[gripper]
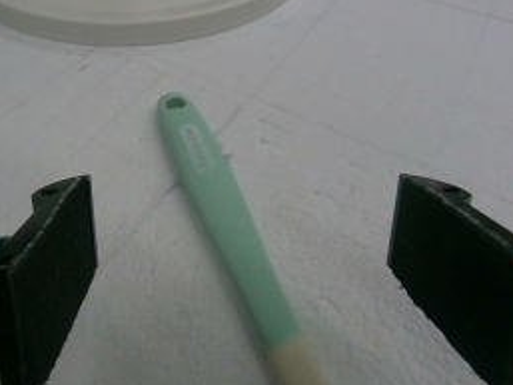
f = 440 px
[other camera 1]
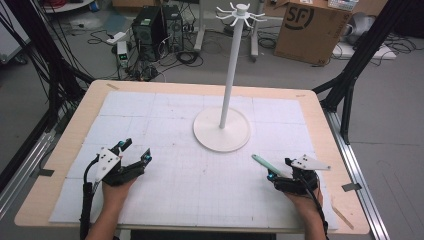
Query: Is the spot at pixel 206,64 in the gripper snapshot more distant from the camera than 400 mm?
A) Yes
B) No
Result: B
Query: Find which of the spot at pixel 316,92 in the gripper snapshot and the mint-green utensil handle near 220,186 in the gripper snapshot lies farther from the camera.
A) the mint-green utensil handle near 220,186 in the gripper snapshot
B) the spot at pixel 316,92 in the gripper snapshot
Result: B
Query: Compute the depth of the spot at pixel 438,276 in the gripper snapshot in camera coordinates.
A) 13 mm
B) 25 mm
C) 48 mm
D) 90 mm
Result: D
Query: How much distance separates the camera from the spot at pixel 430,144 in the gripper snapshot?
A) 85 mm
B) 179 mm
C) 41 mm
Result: B
